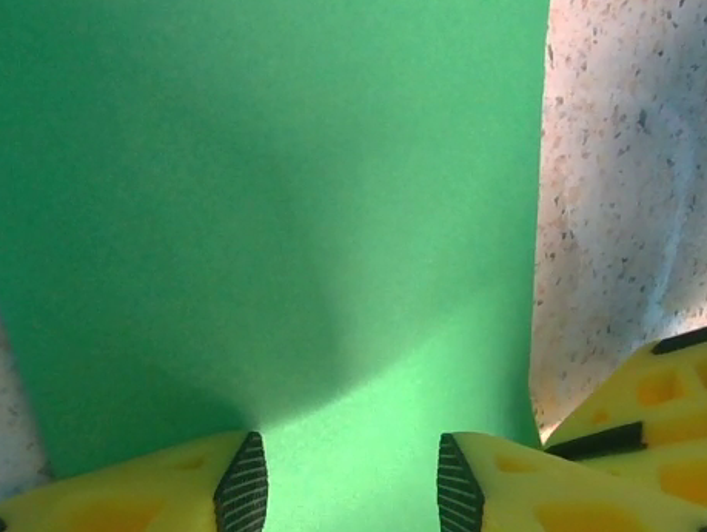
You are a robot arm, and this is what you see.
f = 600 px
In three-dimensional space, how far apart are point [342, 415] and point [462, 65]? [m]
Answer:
About 0.06 m
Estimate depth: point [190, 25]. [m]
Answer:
About 0.07 m
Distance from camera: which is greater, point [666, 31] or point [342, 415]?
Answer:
Point [666, 31]
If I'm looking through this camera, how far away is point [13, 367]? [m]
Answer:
About 0.07 m
